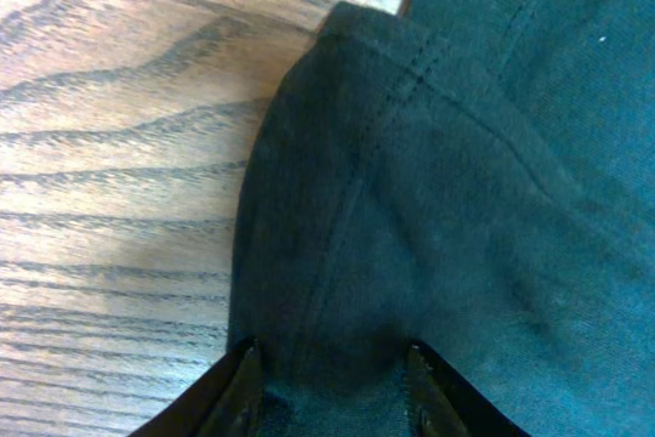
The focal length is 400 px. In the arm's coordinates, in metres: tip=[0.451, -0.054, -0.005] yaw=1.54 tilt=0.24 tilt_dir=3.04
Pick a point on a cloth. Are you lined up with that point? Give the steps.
Cloth: pixel (479, 216)
Where the gripper would land: (333, 358)
Gap right in the picture ≈ 0.032 m
Gap up in the picture ≈ 0.036 m
Picture right, in the arm's axes = (cos(yaw), sin(yaw)) = (cos(1.54), sin(1.54)) = (0.031, 1.000)
Picture up, in the arm's axes = (-sin(yaw), cos(yaw)) = (-1.000, 0.031)
Move = gap right · picture right + gap up · picture up = 0.032 · (0.031, 1.000) + 0.036 · (-1.000, 0.031) = (-0.035, 0.033) m
Goal = tip + move = (0.451, -0.054) + (-0.035, 0.033) = (0.416, -0.021) m
Length of the move = √((-0.035)² + 0.033²) = 0.048 m
Lined up (within 0.02 m)? 0.048 ≥ 0.02, so no
